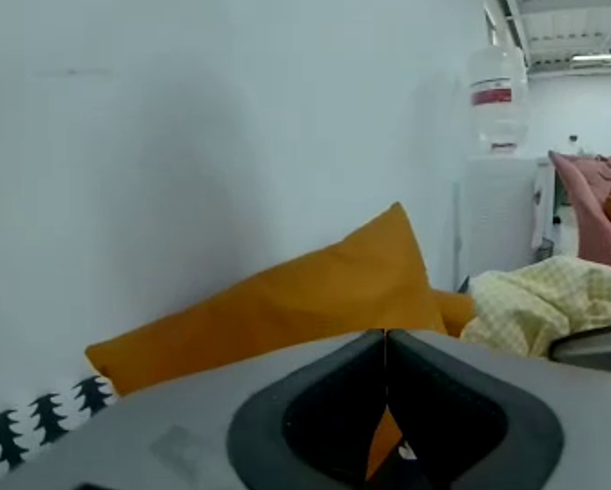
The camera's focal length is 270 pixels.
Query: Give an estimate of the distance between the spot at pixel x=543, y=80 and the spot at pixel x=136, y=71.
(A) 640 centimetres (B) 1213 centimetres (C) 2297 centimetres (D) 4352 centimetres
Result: A
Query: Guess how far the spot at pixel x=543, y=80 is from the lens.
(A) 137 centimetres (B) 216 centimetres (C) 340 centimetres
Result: C
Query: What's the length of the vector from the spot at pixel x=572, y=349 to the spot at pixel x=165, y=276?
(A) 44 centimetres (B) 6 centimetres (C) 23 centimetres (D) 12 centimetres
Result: A
